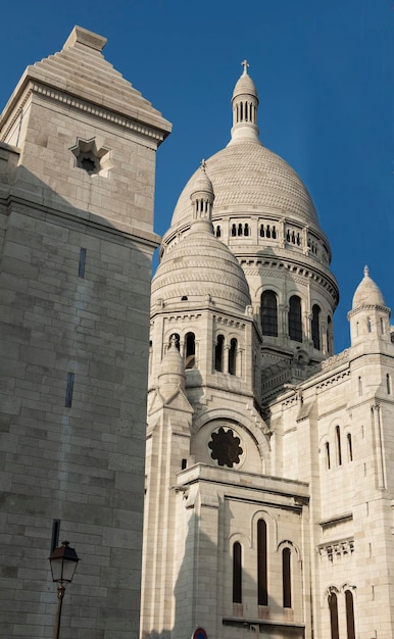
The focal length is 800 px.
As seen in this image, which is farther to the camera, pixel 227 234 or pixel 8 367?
pixel 227 234

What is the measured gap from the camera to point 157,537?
37.2 m

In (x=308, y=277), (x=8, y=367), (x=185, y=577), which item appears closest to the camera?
(x=8, y=367)

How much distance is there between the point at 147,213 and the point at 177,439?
64.4 ft

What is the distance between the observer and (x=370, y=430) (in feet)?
119

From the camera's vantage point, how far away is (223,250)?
49781 millimetres

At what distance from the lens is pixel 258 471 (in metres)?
43.4

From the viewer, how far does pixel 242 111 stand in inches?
2827

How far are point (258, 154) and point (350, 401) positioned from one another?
32736 millimetres

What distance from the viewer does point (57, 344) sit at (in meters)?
19.6

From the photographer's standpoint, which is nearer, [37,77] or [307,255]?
[37,77]

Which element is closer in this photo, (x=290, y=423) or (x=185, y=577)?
(x=185, y=577)

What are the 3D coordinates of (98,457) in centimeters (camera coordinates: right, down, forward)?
(-238, 334, 1925)

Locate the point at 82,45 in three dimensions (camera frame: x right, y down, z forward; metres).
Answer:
(-3.48, -8.29, 24.09)

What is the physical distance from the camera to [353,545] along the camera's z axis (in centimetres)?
3625

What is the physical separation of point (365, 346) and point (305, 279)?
21.0 metres

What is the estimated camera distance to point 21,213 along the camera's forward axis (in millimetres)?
20031

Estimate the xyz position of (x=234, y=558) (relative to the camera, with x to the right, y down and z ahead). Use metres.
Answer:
(1.69, 10.86, 36.12)

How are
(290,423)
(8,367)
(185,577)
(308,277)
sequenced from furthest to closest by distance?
1. (308,277)
2. (290,423)
3. (185,577)
4. (8,367)

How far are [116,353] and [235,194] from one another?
42536 millimetres

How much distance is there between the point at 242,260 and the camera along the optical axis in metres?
57.6

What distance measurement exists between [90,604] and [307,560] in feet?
74.5

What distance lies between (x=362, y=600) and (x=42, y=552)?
20.5 meters
